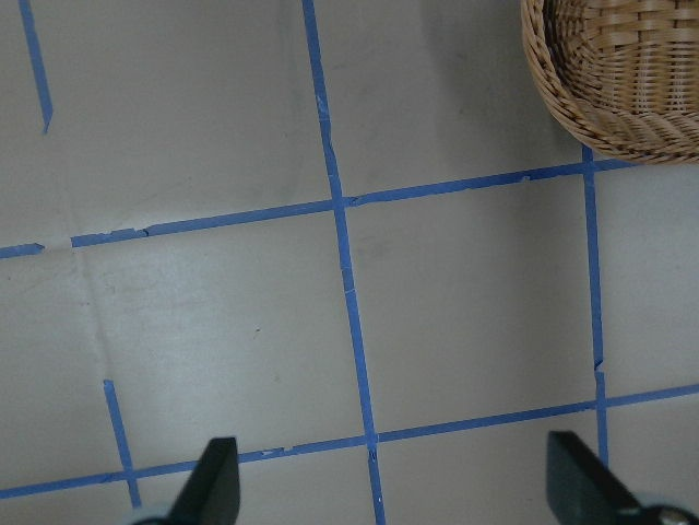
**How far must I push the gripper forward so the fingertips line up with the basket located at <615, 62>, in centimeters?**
The basket located at <615, 62>: 30.9 cm.

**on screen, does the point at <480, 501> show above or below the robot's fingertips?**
In the shot, the point at <480, 501> is below the robot's fingertips.

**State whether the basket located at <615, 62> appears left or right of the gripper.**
Right for the basket located at <615, 62>.

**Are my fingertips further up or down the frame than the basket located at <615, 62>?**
In the frame, the fingertips appear further down.

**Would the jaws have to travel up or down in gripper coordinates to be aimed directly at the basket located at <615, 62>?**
Move up.

